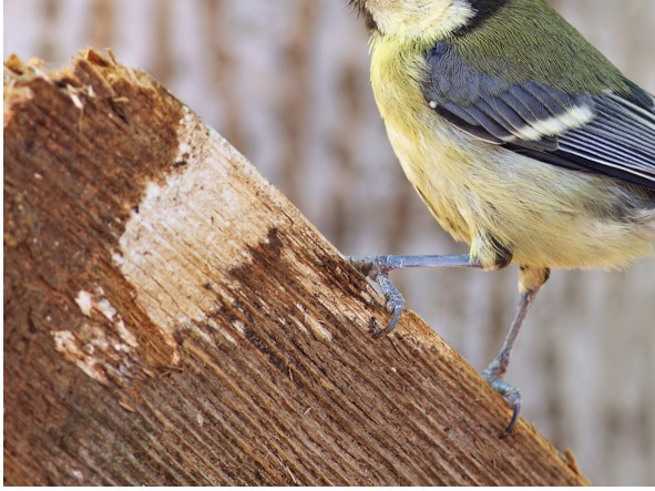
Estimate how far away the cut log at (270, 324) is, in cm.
352.1
